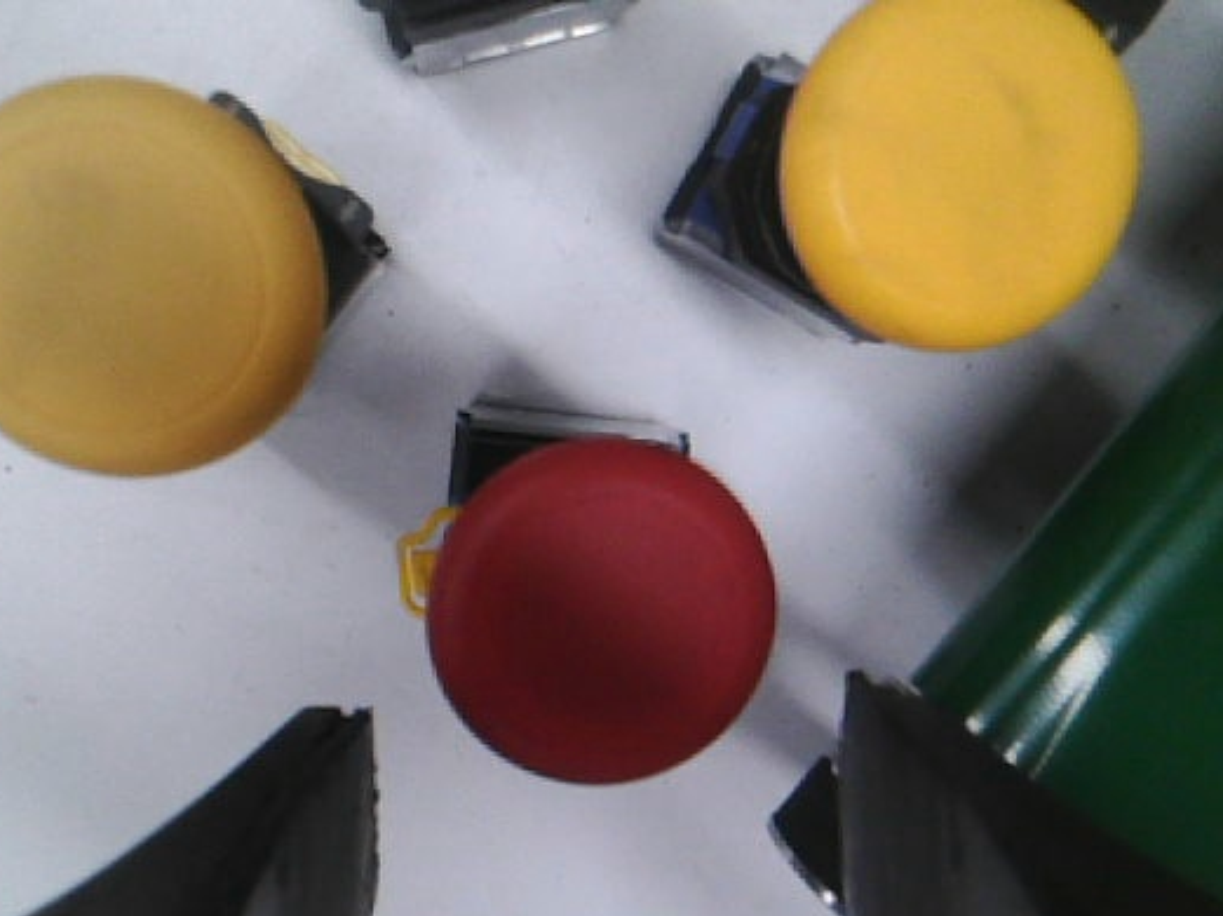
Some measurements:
I'm curious, is the red button located at (599, 611) narrower than 7 centimeters? Yes or no?
Answer: yes
If the robot picked up the yellow button located at (120, 280), would it need to carry it left or right to reach the red button located at (599, 611)?
Answer: right
